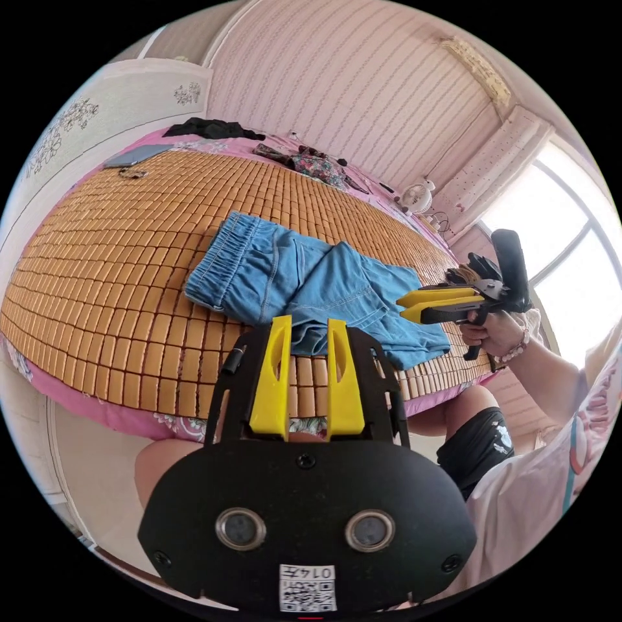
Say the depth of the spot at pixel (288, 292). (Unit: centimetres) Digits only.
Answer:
24.8
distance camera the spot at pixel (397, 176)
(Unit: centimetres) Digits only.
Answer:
141.9
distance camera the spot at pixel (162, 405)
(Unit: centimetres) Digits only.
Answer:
13.5
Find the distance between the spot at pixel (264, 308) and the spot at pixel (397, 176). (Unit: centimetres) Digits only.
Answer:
208.4
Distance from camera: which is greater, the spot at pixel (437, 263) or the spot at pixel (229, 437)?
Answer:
spot at pixel (437, 263)
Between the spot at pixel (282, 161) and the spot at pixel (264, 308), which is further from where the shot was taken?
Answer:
spot at pixel (282, 161)
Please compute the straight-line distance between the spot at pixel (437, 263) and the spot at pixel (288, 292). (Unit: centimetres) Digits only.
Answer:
83.6
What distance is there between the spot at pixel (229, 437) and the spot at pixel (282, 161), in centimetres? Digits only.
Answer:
85.3
